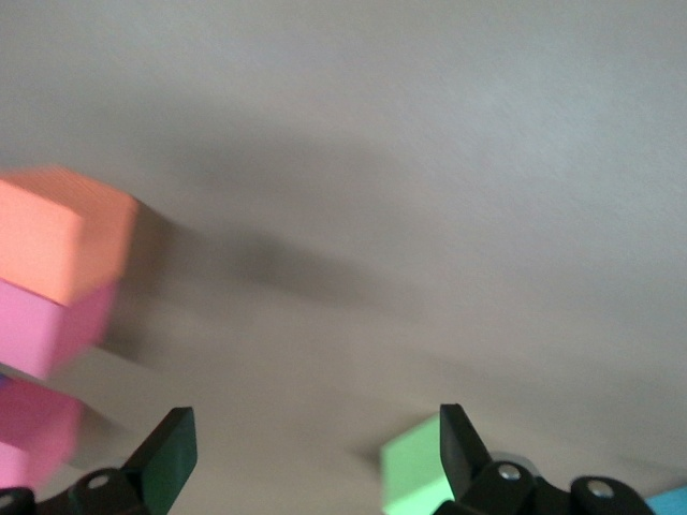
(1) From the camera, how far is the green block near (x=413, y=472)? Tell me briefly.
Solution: From the lens, the green block near (x=413, y=472) is about 28.3 centimetres away.
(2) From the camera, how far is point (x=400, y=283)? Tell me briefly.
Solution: From the lens, point (x=400, y=283) is about 28.9 centimetres away.
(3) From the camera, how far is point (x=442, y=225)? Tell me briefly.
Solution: From the lens, point (x=442, y=225) is about 27.5 centimetres away.
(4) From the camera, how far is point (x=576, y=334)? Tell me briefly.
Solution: From the lens, point (x=576, y=334) is about 28.7 centimetres away.
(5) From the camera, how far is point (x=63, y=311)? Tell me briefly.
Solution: From the lens, point (x=63, y=311) is about 26.4 centimetres away.
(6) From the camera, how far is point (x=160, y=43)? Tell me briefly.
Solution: From the lens, point (x=160, y=43) is about 25.8 centimetres away.
